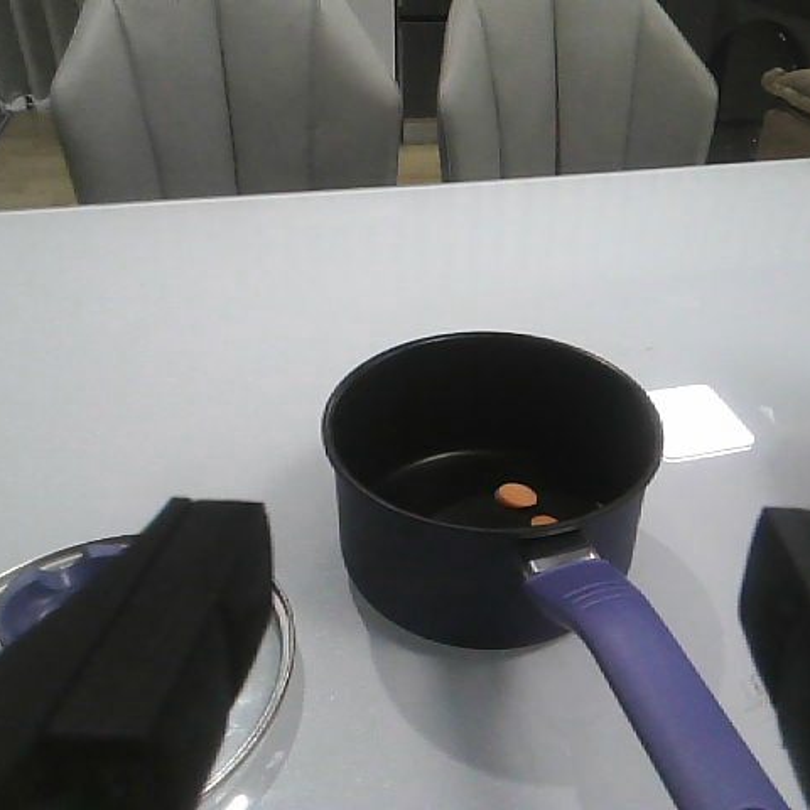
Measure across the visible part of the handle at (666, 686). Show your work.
Actual size ≈ 2.9 cm
Edge pixels: (626, 715), (694, 668)
Apparent size = √((694 − 626)² + (715 − 668)²) = 83 px
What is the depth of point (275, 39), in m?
1.262
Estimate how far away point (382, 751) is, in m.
0.357
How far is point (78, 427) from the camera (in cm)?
53.2
